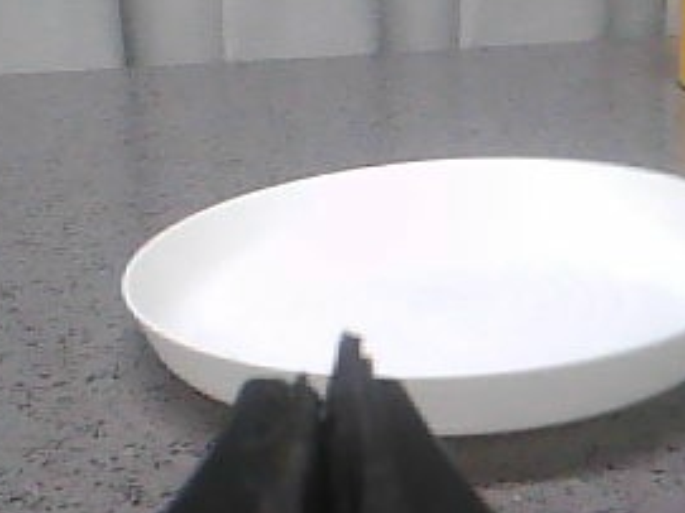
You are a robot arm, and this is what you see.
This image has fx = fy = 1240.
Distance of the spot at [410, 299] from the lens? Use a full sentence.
The spot at [410, 299] is at a depth of 39.1 centimetres.
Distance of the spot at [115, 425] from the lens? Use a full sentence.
The spot at [115, 425] is at a depth of 32.9 centimetres.
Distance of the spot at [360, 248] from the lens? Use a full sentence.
The spot at [360, 248] is at a depth of 42.4 centimetres.
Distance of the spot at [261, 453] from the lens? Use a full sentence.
The spot at [261, 453] is at a depth of 10.2 centimetres.
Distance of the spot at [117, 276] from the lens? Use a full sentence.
The spot at [117, 276] is at a depth of 42.3 centimetres.
